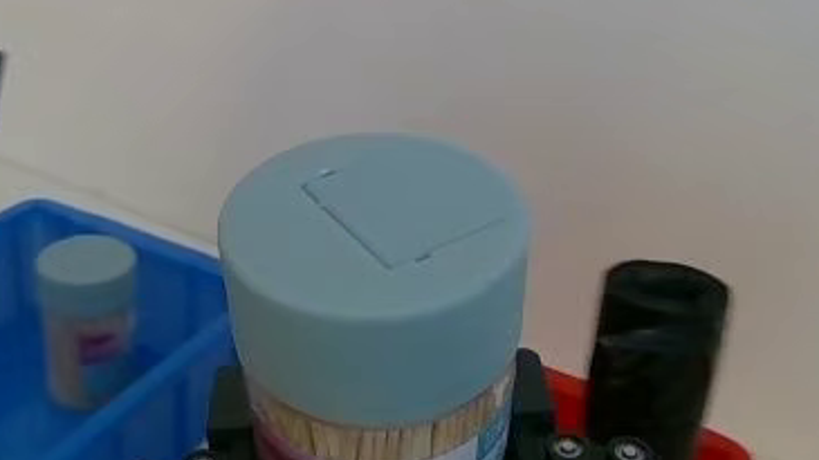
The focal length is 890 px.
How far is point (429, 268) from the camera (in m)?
0.119
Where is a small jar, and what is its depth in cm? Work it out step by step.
Pixel: (86, 317)
Endpoints: (41, 322), (135, 322)
Size in pixels = 135 − 41 = 94 px
Actual size ≈ 4.7 cm
Distance from the camera = focal length × actual size / size in pixels = 890 × 4.7 / 94 = 44.5 cm
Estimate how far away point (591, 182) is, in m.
0.489
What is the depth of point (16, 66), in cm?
70.3
